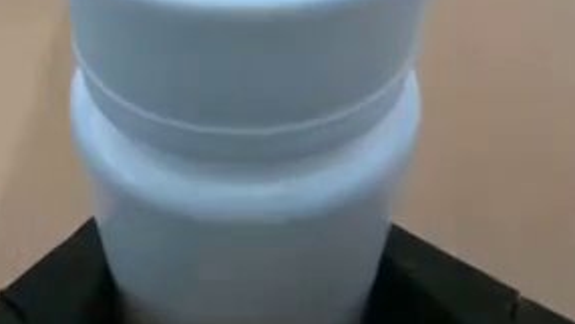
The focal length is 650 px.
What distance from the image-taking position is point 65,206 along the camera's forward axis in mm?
121

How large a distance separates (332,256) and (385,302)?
2.3cm

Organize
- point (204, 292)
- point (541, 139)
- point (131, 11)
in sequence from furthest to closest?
point (541, 139) > point (204, 292) > point (131, 11)

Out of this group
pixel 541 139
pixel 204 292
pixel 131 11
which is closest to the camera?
pixel 131 11

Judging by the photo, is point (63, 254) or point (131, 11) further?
point (63, 254)

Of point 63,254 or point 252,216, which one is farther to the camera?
point 63,254

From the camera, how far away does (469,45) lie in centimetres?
12.5

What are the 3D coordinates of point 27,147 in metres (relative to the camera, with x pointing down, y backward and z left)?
(-0.003, -0.127, 0.054)

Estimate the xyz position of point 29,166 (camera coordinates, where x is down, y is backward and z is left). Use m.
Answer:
(0.001, -0.125, 0.052)

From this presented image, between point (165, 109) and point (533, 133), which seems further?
point (533, 133)

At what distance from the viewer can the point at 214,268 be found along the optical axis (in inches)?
2.65

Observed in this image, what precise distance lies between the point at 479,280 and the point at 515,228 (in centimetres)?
2.8

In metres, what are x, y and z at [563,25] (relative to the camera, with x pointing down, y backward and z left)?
(-0.024, -0.124, -0.048)

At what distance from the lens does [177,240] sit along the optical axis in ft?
0.212

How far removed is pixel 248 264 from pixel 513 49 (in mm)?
77

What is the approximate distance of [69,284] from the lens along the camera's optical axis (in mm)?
75

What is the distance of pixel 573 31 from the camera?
12.3cm

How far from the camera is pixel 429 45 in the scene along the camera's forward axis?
126mm

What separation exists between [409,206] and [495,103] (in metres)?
0.024

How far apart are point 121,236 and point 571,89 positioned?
0.084 metres

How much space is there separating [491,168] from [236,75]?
0.238ft

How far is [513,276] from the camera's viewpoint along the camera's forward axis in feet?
0.351

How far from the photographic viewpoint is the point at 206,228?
0.205 feet
